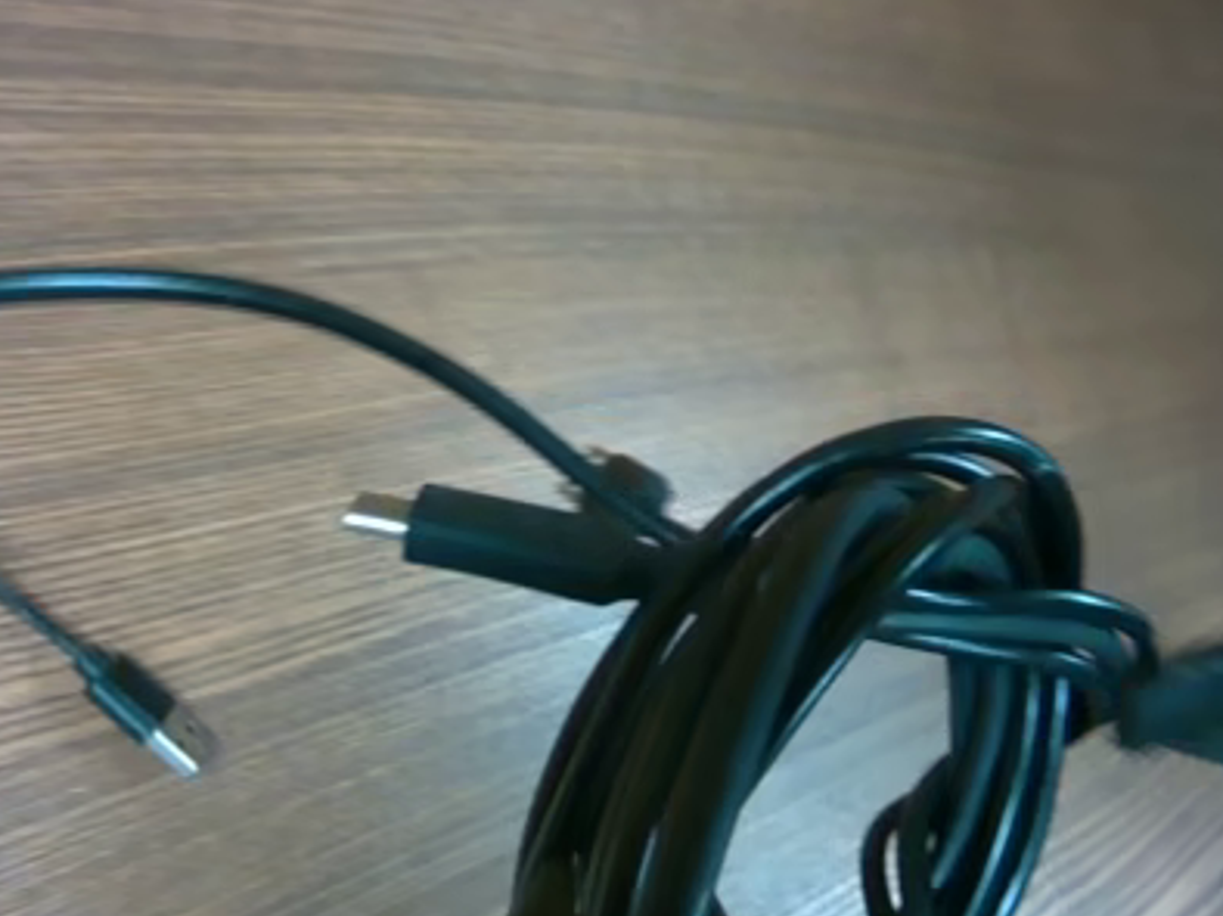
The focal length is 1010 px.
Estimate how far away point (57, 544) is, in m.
0.224
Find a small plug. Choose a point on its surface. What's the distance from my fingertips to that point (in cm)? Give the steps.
Where the fingertips would meet: at (615, 911), depth ≈ 9.5 cm
Small plug: at (138, 703), depth ≈ 22.8 cm
Forward = object depth - fingertip depth = 22.8 - 9.5 = 13.3 cm
Right of the fingertips ≈ -11.0 cm
Down from the fingertips ≈ 0.0 cm
Straight-line distance = sqrt(forward^2 + right^2 + down^2) = sqrt(13.3^2 + (-11.0)^2 + 0.0^2) = 17.3 cm
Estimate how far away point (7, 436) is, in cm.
22.2
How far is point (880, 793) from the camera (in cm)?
37.3
